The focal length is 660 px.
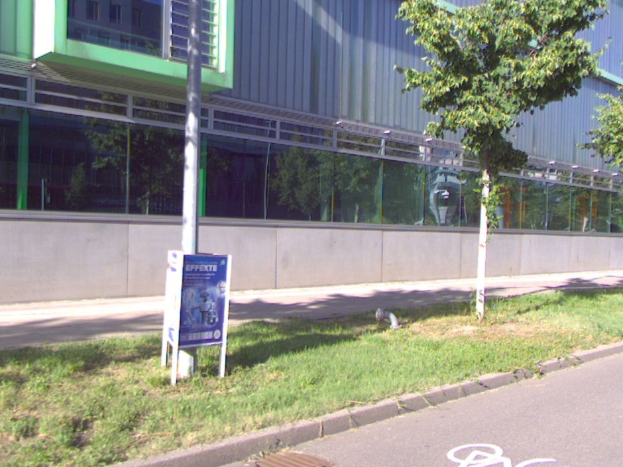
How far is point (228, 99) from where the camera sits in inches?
522

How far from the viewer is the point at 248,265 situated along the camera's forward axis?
13733 millimetres

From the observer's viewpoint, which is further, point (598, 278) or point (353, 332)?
point (598, 278)

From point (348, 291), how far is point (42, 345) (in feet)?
25.5

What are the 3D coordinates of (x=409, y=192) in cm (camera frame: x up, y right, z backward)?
(148, 358, -2510)

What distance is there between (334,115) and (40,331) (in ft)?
31.5

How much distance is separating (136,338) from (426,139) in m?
12.4

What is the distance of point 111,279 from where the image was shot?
11353 mm

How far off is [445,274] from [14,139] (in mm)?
12652

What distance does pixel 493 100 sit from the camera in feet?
33.7

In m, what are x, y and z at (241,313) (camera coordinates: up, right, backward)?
(-1.19, -1.08, -10.02)

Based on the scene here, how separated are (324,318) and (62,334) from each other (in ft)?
13.3

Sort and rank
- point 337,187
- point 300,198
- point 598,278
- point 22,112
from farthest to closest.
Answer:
1. point 300,198
2. point 337,187
3. point 598,278
4. point 22,112

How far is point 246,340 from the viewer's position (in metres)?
7.99

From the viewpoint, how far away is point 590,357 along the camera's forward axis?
8.97m

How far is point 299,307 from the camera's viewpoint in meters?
11.2

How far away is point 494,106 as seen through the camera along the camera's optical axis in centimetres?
1024

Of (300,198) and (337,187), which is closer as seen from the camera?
(337,187)

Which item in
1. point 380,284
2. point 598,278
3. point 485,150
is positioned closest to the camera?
point 485,150

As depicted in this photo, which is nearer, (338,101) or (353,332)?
(353,332)

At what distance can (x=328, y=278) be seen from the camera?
15.6 metres

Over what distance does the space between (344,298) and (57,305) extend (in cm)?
538

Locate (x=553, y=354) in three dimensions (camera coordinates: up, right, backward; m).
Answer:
(-1.42, 2.91, -8.47)
